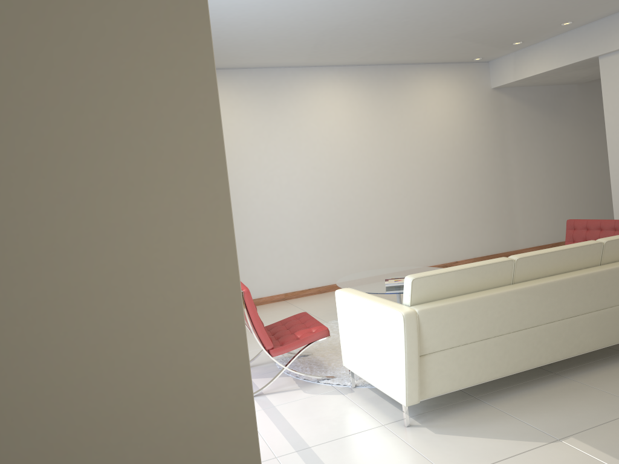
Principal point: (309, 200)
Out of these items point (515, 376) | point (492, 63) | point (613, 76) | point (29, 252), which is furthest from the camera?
point (492, 63)

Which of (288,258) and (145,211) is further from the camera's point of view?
(288,258)

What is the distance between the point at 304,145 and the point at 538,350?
458 centimetres

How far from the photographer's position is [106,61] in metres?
1.09

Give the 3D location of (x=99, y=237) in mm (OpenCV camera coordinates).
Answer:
(-423, 74, 1079)

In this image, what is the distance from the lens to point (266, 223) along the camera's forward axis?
7259 millimetres

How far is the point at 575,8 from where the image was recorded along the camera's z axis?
610 centimetres

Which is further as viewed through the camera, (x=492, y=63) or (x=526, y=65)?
(x=492, y=63)

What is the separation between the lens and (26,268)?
40.6 inches

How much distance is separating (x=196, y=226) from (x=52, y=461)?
1.74 ft

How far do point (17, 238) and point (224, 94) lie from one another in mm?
6253

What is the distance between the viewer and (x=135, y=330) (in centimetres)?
110

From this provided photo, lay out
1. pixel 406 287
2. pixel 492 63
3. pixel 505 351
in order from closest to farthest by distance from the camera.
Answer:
1. pixel 406 287
2. pixel 505 351
3. pixel 492 63

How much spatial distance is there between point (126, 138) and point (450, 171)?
303 inches

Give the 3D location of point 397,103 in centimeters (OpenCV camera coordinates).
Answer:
(132, -145, 802)

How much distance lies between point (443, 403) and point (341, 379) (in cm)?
88

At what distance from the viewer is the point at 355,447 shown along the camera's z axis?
3.08 metres

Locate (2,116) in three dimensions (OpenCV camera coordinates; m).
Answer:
(-0.59, -0.16, 1.02)

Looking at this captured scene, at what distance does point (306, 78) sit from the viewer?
24.6 feet

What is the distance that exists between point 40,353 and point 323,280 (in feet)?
21.7

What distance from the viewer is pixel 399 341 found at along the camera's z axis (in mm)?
3148

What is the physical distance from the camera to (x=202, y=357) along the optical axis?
1.15 m

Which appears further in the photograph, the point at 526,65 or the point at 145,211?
the point at 526,65
